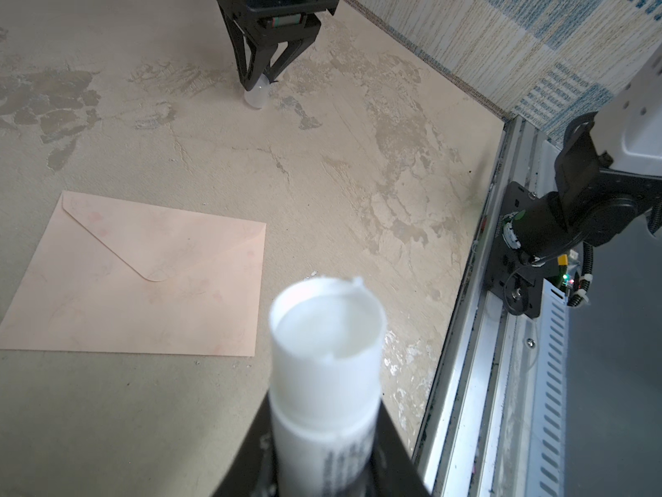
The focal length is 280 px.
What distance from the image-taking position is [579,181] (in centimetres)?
26.6

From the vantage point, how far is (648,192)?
0.249 metres

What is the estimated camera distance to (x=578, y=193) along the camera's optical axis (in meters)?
0.267

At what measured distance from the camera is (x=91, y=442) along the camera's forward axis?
16.8cm

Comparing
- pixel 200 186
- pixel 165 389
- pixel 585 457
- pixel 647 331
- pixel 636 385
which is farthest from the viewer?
pixel 647 331

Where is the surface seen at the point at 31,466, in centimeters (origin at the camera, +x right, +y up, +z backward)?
(-17.0, -11.6, -15.6)

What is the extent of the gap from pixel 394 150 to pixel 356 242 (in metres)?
0.158

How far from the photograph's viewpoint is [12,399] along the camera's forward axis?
6.44 inches

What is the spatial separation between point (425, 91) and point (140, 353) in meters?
0.518

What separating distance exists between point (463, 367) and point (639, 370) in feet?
0.842

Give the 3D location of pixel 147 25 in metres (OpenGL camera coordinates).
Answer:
(-0.222, 0.253, -0.324)

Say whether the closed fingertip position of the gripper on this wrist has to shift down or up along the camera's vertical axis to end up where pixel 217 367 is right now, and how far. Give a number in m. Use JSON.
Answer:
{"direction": "down", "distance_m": 0.034}

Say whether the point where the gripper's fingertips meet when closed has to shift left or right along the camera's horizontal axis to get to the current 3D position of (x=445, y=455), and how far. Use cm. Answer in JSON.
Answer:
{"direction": "right", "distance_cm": 9.9}

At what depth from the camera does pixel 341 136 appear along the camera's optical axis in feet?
1.164

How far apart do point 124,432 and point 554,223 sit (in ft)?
1.365

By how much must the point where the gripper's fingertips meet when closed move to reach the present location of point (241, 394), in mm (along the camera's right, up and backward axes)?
(-62, -52, -110)

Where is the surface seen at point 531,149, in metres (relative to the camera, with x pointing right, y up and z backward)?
(0.362, 0.168, -0.510)

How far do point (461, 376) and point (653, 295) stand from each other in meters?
0.389

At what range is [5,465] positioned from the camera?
153 millimetres

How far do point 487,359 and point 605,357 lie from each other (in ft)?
0.586

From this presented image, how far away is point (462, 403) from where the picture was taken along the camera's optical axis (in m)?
0.265

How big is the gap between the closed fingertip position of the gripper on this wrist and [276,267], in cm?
16.8

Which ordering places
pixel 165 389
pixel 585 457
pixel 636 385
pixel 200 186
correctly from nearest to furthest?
pixel 165 389, pixel 200 186, pixel 585 457, pixel 636 385

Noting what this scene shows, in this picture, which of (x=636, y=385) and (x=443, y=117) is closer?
(x=636, y=385)

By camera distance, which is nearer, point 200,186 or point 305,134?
point 200,186

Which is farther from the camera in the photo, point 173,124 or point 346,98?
point 346,98

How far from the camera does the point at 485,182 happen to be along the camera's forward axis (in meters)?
0.421
